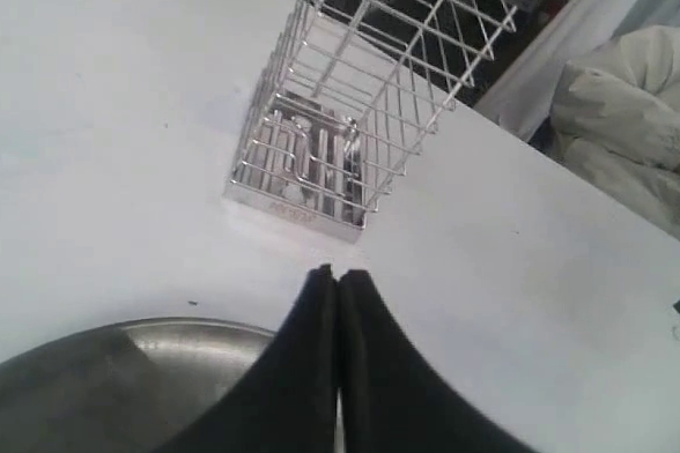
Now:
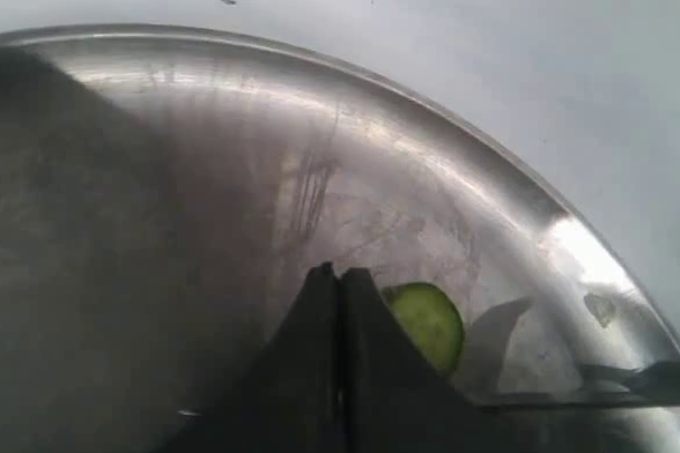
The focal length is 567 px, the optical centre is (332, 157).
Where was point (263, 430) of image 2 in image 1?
on the gripper
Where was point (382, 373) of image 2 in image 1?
on the gripper
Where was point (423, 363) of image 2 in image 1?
on the gripper
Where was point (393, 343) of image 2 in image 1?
on the gripper
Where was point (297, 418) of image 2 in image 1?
on the gripper
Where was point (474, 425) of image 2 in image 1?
on the gripper
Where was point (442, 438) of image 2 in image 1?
on the gripper
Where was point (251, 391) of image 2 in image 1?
on the gripper
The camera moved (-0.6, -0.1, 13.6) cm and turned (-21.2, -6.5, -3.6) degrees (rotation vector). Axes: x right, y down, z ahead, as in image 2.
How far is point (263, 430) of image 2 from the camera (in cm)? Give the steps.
Match in image 1: it moves with the camera, so can't triangulate
Depth ≈ 6.4 cm
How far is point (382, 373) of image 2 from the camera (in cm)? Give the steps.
Match in image 1: it moves with the camera, so can't triangulate
Depth ≈ 7.8 cm
